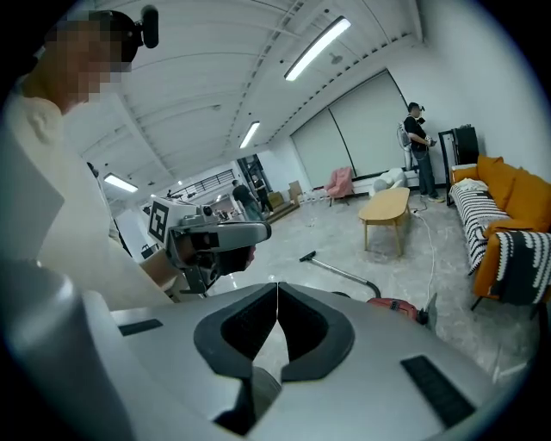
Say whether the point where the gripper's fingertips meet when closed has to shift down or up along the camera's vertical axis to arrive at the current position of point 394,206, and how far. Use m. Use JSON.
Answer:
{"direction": "up", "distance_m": 0.208}

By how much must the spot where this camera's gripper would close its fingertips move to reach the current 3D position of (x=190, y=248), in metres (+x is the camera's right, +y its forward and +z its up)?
(-0.118, 0.064, 0.012)

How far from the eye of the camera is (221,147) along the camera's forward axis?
3423mm

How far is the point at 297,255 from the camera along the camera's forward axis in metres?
1.997

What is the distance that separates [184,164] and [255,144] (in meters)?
2.512

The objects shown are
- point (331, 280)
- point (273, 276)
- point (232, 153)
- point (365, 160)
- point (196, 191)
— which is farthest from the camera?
point (196, 191)

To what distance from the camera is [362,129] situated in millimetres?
2349

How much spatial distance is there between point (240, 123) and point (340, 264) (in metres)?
3.439

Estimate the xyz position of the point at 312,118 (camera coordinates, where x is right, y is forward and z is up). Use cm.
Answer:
(106.5, 311.6, 294.4)

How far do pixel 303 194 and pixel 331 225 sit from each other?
2484 millimetres

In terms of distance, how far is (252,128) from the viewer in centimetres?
262.2

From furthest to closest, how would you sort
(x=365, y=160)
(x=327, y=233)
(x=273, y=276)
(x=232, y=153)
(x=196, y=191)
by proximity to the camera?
(x=196, y=191)
(x=232, y=153)
(x=365, y=160)
(x=327, y=233)
(x=273, y=276)

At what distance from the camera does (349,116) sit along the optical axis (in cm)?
239.1

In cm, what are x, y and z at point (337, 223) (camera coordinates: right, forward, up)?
(119.3, 237.5, -5.0)

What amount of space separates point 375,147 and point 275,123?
9.255 feet

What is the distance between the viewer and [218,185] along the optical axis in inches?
208.87

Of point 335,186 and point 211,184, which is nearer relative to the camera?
point 335,186

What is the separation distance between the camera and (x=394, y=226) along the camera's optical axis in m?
1.001

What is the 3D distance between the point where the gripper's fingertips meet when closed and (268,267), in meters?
2.036

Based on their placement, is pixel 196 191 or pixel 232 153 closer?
pixel 232 153

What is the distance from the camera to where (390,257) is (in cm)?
108.4

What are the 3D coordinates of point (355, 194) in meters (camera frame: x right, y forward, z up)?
(2.197, 3.225, 0.733)

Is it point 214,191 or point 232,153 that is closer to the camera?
point 232,153

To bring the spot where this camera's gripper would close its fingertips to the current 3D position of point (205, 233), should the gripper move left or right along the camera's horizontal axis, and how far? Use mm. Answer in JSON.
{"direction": "left", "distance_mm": 89}

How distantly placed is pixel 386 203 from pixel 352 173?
238.7 cm

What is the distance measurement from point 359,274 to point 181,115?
10.877 feet

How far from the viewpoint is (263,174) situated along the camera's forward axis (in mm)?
6212
